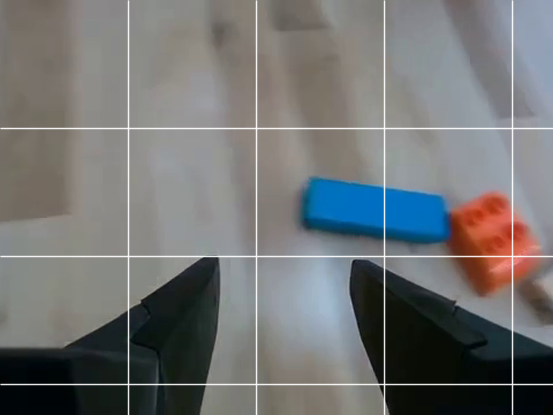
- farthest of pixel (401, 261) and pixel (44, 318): Pixel (401, 261)
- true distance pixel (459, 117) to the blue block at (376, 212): 10.2 centimeters
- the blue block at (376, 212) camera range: 20.0 centimeters
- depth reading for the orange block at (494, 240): 19.9 centimeters
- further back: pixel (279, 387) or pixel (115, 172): Pixel (115, 172)
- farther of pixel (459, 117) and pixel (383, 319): Pixel (459, 117)
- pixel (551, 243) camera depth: 22.3 centimeters
